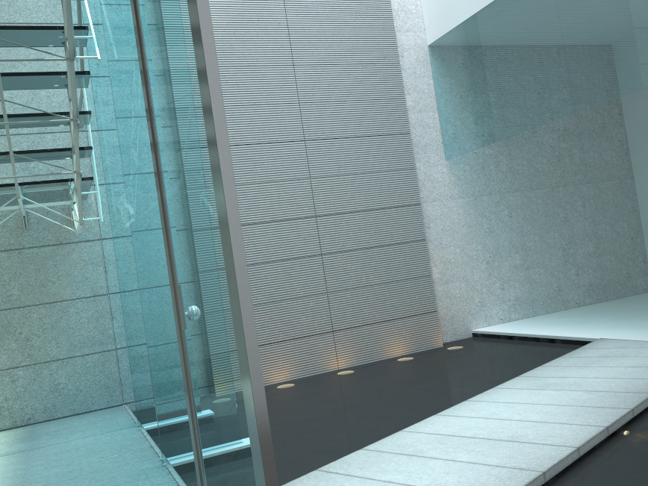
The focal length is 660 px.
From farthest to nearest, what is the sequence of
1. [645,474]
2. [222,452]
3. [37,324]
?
1. [37,324]
2. [645,474]
3. [222,452]

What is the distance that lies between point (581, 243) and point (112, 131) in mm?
4924

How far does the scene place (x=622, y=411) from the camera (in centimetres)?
278

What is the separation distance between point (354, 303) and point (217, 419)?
361cm

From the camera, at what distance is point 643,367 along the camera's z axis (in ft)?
11.5

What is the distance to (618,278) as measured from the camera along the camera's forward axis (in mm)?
6735

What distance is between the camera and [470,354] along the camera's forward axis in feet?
16.6

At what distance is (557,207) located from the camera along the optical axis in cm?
651

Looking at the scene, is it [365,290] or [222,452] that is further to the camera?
[365,290]

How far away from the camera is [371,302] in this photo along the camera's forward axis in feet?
17.9

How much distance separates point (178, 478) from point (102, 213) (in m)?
2.25

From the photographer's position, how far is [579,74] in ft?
14.7

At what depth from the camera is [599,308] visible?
6.18 meters

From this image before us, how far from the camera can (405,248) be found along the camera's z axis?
221 inches

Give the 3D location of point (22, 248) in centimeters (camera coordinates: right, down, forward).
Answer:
(-211, 4, 465)

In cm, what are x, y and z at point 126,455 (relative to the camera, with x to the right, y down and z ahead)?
(-98, 106, 332)

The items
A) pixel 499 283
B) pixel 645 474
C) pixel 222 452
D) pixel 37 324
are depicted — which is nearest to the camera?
pixel 222 452

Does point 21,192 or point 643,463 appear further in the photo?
point 21,192

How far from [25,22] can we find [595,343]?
4.59 meters

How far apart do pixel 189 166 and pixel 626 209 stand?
20.4ft

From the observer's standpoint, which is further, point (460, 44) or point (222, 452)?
point (460, 44)

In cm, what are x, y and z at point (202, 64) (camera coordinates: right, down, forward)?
(-27, -40, 147)

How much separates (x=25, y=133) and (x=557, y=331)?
4263 mm
